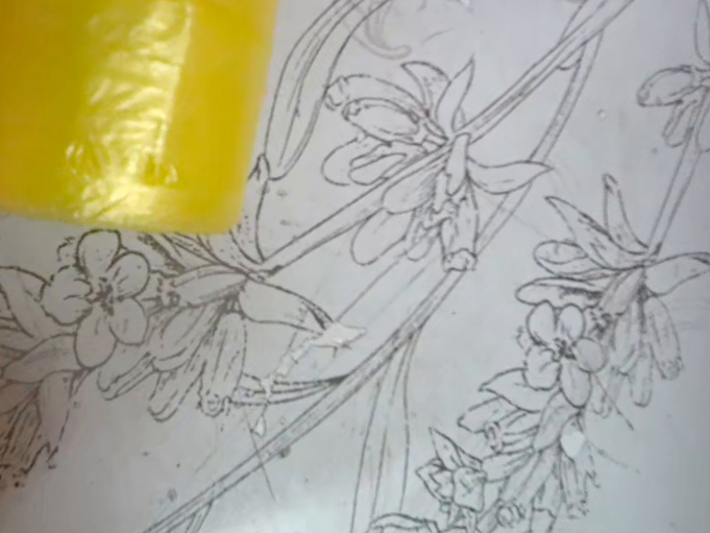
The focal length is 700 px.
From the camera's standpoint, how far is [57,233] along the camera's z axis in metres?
0.120

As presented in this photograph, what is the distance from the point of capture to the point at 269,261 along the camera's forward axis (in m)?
0.140

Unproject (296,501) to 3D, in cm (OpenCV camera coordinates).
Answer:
(-1.3, 4.3, 14.5)

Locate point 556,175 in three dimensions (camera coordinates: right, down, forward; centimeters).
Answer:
(4.1, -1.9, 17.2)

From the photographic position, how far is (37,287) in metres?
0.118

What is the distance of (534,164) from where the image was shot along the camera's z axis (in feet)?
0.556

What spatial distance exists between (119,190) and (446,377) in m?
0.090

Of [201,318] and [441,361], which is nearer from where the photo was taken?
[201,318]

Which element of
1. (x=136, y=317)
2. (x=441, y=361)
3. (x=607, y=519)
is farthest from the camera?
(x=607, y=519)

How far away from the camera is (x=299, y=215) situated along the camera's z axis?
0.470ft

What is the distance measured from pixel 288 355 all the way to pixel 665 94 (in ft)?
0.349

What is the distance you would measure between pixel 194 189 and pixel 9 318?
4.7 cm

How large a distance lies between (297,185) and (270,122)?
1.3cm

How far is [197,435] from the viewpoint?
13.5 cm

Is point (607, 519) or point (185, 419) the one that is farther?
point (607, 519)

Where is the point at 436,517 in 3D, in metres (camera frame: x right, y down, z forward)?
(0.014, 0.048, 0.160)

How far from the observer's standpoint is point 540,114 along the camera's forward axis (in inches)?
6.68

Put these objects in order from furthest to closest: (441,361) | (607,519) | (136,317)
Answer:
(607,519), (441,361), (136,317)

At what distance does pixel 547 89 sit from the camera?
0.170 m

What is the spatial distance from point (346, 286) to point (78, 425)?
59 mm

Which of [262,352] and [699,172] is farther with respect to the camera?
[699,172]

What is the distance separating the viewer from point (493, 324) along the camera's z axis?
0.166 metres

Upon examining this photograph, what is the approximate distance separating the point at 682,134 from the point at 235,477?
0.126 m
